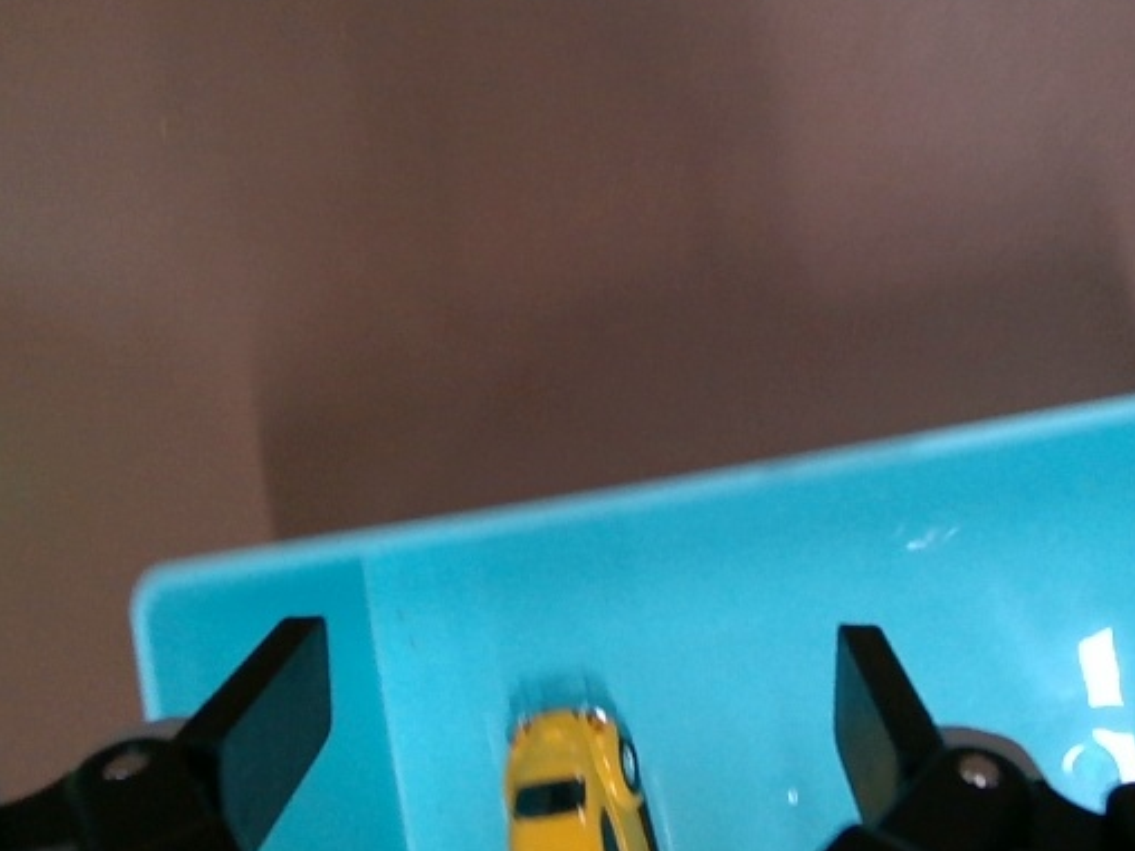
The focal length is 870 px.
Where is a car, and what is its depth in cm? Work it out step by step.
Location: (575, 771)
Endpoints: (506, 782), (640, 782)
Size in the image = 640 − 506 = 134 px
Physical size ≈ 4.6 cm
Distance = focal length × physical size / size in the image = 870 × 4.6 / 134 = 29.9 cm
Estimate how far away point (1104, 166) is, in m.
0.28
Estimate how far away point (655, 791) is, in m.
0.31
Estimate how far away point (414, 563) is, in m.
0.34
